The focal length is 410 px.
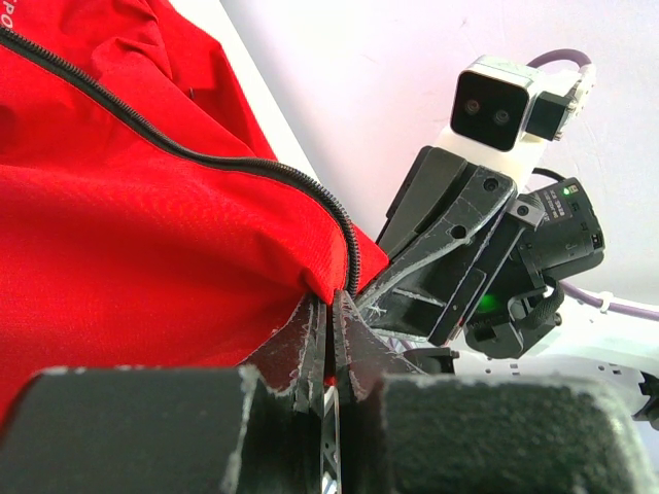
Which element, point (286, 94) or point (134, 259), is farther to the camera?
point (286, 94)

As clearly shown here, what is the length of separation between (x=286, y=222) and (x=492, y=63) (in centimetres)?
16.8

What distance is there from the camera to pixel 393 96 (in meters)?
0.692

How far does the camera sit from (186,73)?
41.3 centimetres

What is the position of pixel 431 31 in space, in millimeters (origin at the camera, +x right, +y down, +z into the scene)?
(165, -354, 645)

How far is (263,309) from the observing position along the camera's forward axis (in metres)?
0.149

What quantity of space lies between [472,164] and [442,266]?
60 millimetres

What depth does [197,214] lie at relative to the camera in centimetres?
13.9

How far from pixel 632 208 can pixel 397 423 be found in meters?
0.738

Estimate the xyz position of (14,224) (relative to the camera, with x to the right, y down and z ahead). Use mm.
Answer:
(-115, -10, 146)

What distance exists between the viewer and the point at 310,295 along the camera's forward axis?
132 mm

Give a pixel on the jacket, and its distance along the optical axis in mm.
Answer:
[155,237], 144 mm

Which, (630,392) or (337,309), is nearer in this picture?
(337,309)

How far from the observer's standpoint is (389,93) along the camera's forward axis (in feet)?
2.272

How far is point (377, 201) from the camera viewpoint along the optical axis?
75.0 centimetres

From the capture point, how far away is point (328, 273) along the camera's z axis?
13.0 cm

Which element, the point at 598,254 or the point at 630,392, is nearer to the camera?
the point at 598,254

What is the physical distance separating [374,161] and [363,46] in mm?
194
